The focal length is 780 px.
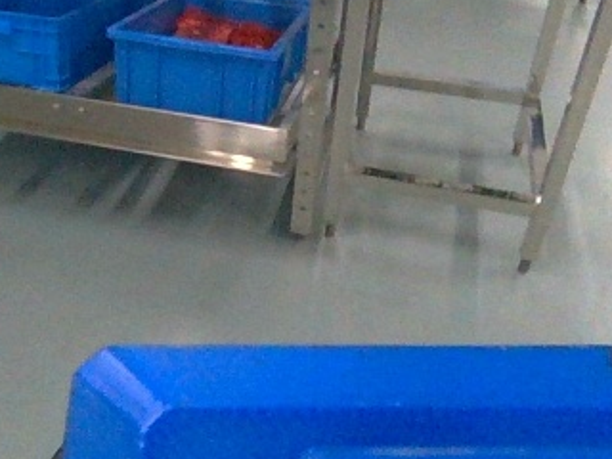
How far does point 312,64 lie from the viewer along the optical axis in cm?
161.6

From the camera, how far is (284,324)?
5.380ft

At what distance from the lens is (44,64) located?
1.658 m

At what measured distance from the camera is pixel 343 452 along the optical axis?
0.202 ft

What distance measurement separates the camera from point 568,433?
7.1 centimetres

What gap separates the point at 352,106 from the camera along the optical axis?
5.597ft

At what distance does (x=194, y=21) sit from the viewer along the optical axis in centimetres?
191.4

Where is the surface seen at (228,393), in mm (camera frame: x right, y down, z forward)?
(-7, 15, 72)

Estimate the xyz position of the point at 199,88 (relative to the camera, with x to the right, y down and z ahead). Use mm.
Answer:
(-220, -291, 1594)

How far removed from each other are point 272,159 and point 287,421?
5.081 feet

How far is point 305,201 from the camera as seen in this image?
181.6 centimetres

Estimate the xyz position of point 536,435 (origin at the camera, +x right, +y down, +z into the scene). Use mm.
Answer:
(21, 19, 72)

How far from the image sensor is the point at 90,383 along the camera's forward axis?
0.075 meters
